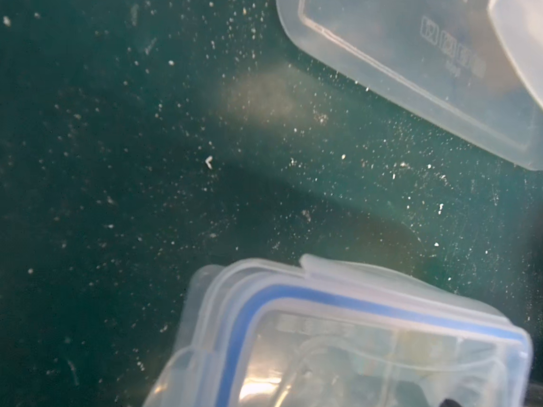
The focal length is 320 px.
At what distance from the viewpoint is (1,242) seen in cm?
9.1

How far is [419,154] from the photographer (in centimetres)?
16.9

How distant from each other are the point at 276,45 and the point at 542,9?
3.24 inches

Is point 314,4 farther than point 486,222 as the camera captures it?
No

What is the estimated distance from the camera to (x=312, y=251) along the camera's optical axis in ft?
0.45

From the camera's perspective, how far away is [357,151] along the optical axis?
0.489ft

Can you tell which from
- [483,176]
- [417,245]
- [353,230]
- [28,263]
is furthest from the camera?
[483,176]

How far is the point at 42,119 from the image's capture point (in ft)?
0.31

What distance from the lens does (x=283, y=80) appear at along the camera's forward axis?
130mm

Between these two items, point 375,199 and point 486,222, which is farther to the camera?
point 486,222

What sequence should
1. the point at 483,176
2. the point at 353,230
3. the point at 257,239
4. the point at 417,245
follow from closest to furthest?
1. the point at 257,239
2. the point at 353,230
3. the point at 417,245
4. the point at 483,176

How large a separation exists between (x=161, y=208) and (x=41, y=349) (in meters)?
0.05

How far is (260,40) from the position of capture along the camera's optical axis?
12.5 centimetres

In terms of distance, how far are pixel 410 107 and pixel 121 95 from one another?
0.13 meters

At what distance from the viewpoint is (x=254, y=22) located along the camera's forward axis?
0.12 m

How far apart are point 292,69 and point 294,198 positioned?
0.159 ft

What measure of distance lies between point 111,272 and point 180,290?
0.075 feet

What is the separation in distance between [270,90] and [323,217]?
5.4 centimetres

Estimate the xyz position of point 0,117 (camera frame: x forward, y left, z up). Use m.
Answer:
(0.091, 0.072, 0.021)

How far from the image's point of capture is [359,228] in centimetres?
15.1

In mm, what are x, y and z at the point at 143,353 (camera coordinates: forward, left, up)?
(108, 43, -48)

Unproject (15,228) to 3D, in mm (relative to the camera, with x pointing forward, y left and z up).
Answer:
(92, 71, -7)

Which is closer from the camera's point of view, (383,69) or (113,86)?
(113,86)
